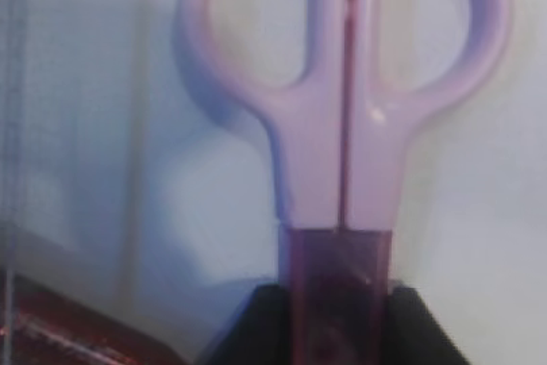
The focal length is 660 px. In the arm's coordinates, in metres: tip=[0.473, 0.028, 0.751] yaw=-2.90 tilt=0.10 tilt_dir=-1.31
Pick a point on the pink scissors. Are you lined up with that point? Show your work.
Pink scissors: at (339, 126)
Spot straight below the gripper: (335, 337)
Error right in the picture ~ 0.000 m
Error up in the picture ~ 0.041 m
Picture right, in the arm's axes = (cos(yaw), sin(yaw)) = (cos(-2.90), sin(-2.90)) = (-0.971, -0.239)
Picture up, in the arm's axes = (-sin(yaw), cos(yaw)) = (0.239, -0.971)
Move = error right * picture right + error up * picture up = 0.000 * (-0.971, -0.239) + 0.041 * (0.239, -0.971) = (0.010, -0.040) m
New position = tip + move = (0.473, 0.028) + (0.010, -0.040) = (0.483, -0.012) m
Distance to move = sqrt(0.010**2 + (-0.040)**2) = 0.041 m
Lined up (within 0.02 m)? 0.041 >= 0.02, so no
